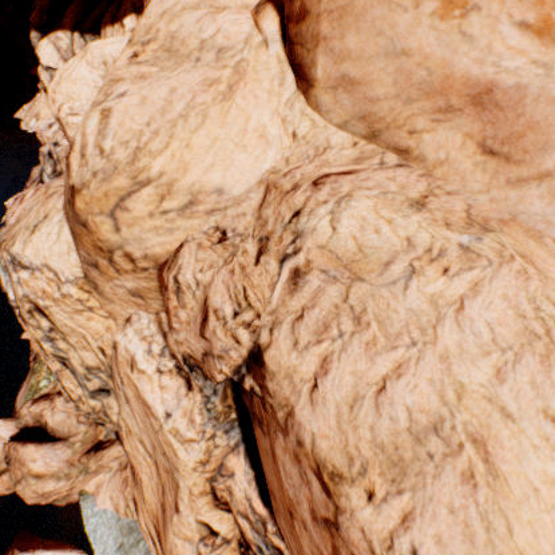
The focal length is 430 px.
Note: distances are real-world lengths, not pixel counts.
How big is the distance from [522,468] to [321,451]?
5.17 ft

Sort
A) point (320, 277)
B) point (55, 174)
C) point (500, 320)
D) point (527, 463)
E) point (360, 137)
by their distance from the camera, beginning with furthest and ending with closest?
point (55, 174), point (360, 137), point (320, 277), point (500, 320), point (527, 463)

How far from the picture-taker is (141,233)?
19.8 feet

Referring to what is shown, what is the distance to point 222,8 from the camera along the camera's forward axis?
6829mm

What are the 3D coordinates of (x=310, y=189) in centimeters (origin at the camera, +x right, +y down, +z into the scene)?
(40, -107, 502)

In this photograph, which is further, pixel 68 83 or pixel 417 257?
pixel 68 83

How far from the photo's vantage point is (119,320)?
8.13m

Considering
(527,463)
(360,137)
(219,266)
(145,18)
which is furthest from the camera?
(145,18)

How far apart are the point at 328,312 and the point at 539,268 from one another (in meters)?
2.03

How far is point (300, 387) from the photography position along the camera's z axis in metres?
4.19

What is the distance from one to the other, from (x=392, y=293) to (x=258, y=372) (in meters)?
1.66

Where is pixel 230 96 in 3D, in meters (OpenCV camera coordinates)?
(-0.69, -2.68, 6.09)

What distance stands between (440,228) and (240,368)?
2.64 metres

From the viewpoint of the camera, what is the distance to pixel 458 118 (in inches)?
195

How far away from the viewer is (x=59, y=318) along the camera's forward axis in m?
8.47

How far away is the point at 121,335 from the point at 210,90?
15.1ft

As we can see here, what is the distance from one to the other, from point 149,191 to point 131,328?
2.91 metres

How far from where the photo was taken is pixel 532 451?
11.2 ft

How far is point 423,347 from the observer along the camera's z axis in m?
3.87

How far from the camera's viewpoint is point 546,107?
4342mm

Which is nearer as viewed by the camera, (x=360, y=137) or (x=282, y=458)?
(x=282, y=458)

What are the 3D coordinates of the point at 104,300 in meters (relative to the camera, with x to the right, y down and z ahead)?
(-3.01, 0.35, 7.69)

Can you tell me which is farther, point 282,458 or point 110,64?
point 110,64
